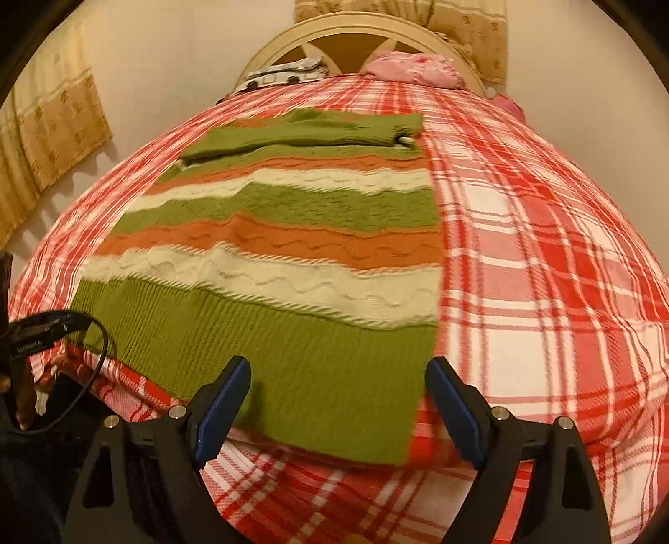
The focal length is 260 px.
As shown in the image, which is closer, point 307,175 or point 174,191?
point 307,175

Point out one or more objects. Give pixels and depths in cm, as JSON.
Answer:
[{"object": "sweater", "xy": [292, 260], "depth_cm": 17.6}]

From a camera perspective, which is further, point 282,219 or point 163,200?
point 163,200

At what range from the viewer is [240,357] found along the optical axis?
0.105m

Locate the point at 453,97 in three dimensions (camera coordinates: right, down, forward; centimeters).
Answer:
(46.7, -76.5, 73.7)

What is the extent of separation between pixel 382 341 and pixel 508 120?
2.836ft

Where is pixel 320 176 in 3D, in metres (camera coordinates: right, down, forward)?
(-0.017, -0.109, 0.232)

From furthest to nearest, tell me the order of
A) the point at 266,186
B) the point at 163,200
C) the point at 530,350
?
the point at 163,200 → the point at 266,186 → the point at 530,350

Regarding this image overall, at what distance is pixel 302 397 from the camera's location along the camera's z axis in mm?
124

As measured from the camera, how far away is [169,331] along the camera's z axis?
0.155m

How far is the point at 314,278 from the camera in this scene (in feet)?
0.541

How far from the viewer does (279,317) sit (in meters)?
0.153

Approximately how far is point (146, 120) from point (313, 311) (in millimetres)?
2230

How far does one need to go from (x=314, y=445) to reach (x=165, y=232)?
9.40 inches

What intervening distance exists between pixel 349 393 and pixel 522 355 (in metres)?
0.104

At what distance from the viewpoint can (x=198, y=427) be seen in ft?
0.209

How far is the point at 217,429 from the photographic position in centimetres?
7.1

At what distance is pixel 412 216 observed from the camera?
0.188 metres
